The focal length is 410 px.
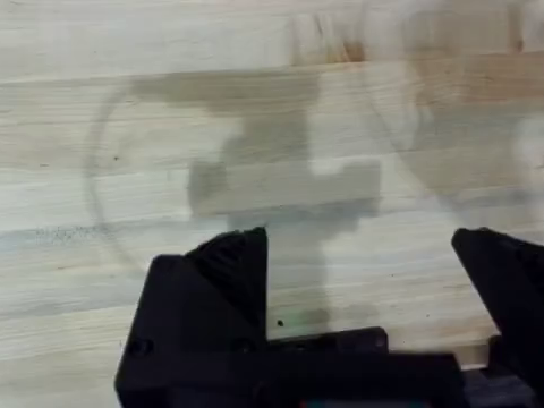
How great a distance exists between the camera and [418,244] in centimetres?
45.5

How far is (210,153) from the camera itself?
0.410 m

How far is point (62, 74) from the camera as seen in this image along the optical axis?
0.380 metres

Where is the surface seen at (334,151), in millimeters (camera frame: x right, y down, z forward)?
(64, -54, 423)

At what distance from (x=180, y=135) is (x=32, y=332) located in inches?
10.18

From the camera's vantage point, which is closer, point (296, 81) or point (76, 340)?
point (296, 81)

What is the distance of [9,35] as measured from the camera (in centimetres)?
36.8

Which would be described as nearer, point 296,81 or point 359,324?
point 296,81

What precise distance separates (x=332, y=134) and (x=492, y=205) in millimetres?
198

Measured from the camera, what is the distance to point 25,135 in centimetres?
38.7

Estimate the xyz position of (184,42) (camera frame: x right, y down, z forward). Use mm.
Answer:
(-82, -151, 387)

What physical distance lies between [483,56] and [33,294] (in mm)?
517

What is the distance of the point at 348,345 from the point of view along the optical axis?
457mm

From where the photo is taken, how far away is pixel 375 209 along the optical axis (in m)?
0.441

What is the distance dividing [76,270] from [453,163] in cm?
40.8

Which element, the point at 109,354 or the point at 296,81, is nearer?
the point at 296,81

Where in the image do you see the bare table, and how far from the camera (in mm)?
[78, 170], 399 mm

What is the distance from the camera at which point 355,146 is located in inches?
16.72
